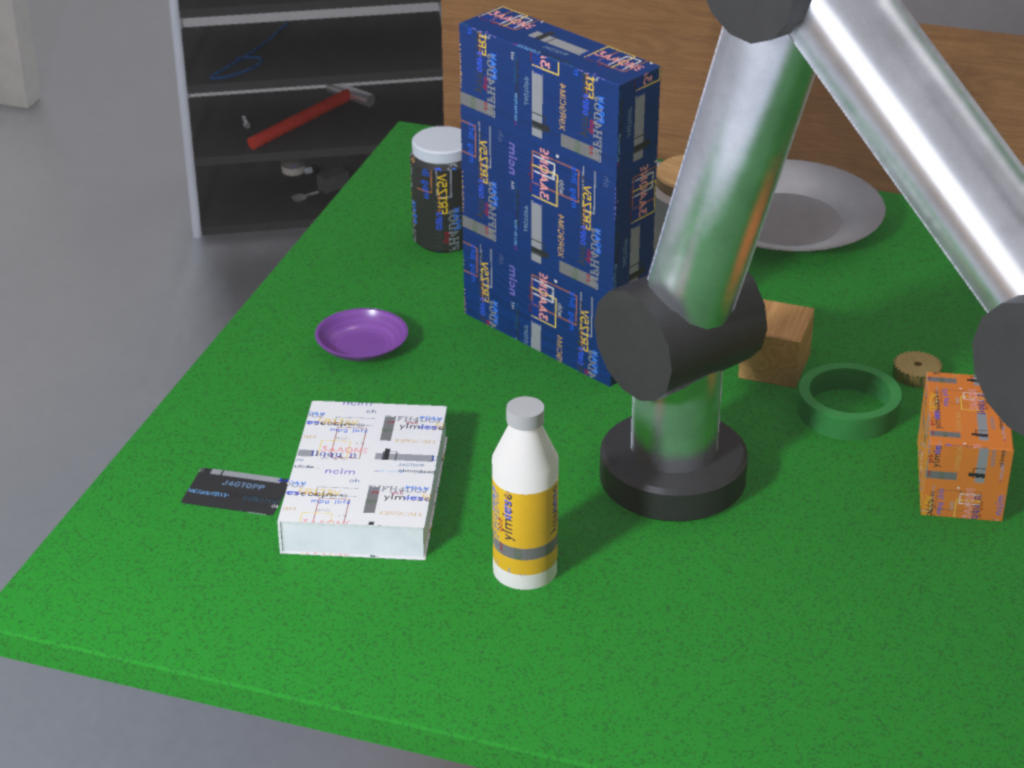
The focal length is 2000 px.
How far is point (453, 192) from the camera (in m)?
2.092
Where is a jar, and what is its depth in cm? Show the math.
Position in the image: (437, 189)
Opposite edges: (435, 127), (437, 252)
Span in pixels = sqrt((437 - 435)^2 + (252 - 127)^2) = 125 px
True span: about 13.2 cm
Depth = focal length * true span / span in pixels = 2000 * 13.2 / 125 = 211.2 cm
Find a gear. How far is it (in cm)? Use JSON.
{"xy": [915, 368], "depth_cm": 192.2}
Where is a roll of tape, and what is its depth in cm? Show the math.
Position in the image: (844, 420)
Opposite edges: (798, 395), (899, 407)
Span in pixels = sqrt((899 - 798)^2 + (407 - 395)^2) = 102 px
True span: about 9.3 cm
Depth = focal length * true span / span in pixels = 2000 * 9.3 / 102 = 182.4 cm
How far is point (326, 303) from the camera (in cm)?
205.1
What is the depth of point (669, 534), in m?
1.728
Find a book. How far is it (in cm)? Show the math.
Position in the image: (364, 481)
Opposite edges: (290, 476), (438, 483)
Span in pixels = sqrt((438 - 290)^2 + (483 - 476)^2) = 148 px
True span: about 12.9 cm
Depth = focal length * true span / span in pixels = 2000 * 12.9 / 148 = 174.3 cm
